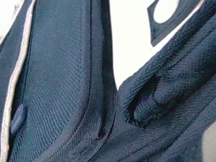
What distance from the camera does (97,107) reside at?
156mm

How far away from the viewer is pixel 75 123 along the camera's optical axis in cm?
15.1

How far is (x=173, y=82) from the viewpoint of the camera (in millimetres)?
110

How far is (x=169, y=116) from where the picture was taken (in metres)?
0.118

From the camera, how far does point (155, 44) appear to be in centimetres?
11.6

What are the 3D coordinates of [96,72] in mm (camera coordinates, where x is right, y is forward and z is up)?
(-6, 166, 5)

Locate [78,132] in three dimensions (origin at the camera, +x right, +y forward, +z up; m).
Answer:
(-0.016, 0.150, -0.028)

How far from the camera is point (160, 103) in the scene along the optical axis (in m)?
0.115

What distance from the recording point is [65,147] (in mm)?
151

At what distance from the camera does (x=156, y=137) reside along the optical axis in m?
0.122

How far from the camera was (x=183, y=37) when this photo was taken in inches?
4.11

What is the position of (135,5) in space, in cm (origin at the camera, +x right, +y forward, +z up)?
(1.4, 14.4, 3.7)
